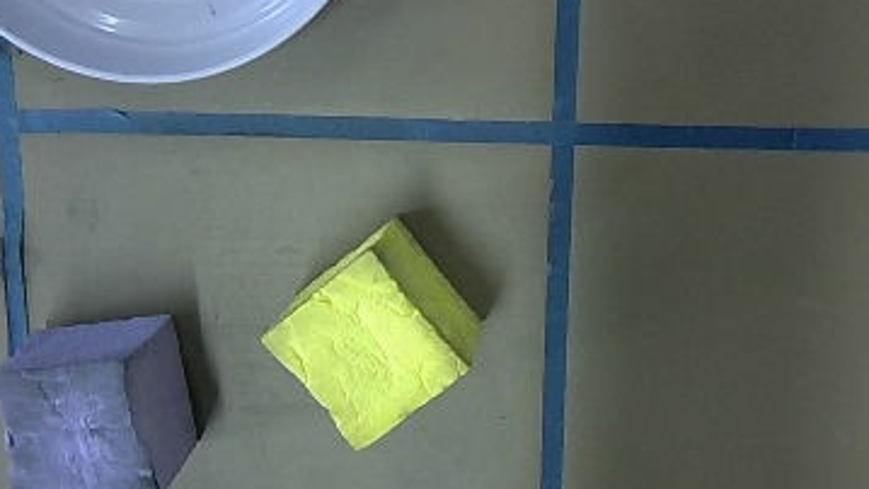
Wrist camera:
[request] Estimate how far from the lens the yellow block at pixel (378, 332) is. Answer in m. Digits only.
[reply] 0.436
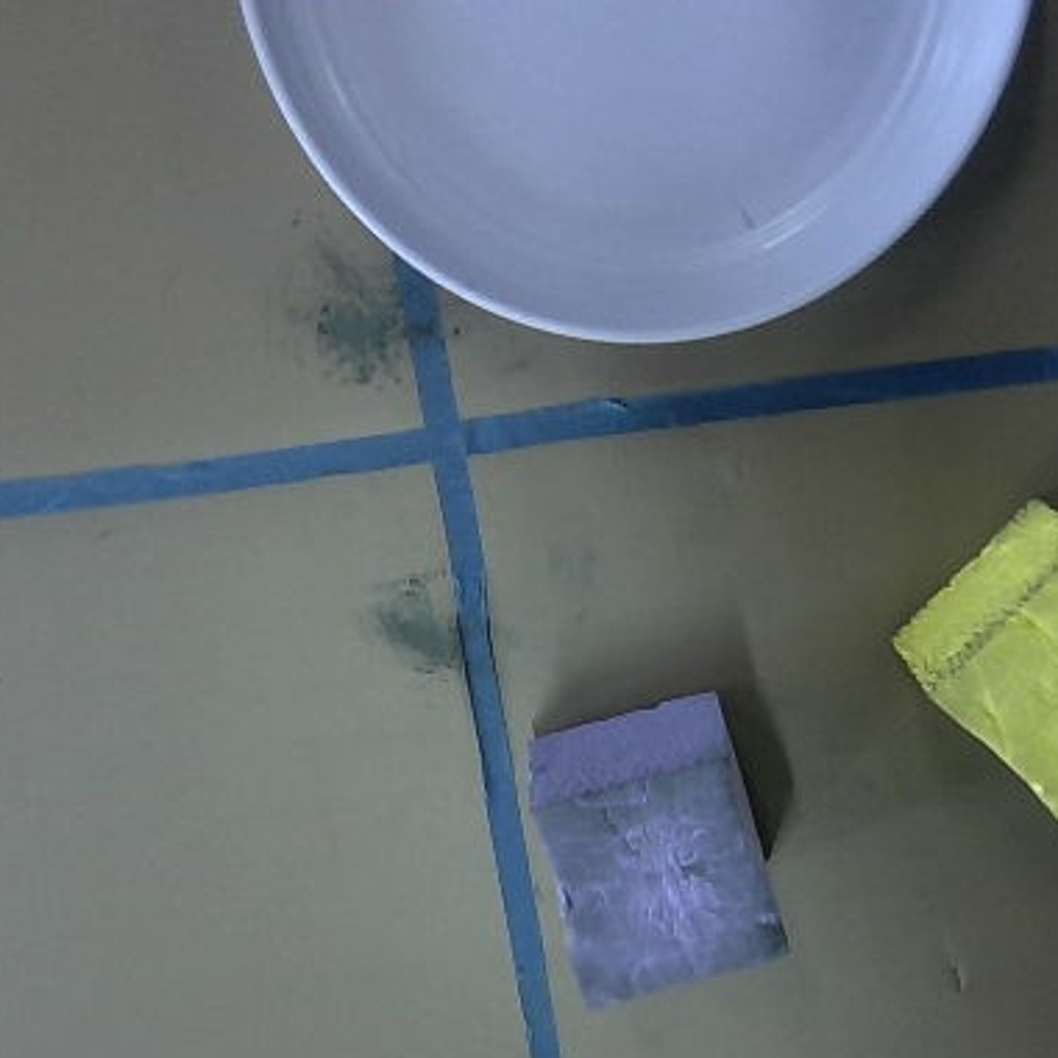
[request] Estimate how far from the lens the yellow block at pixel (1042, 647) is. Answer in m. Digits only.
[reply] 0.331
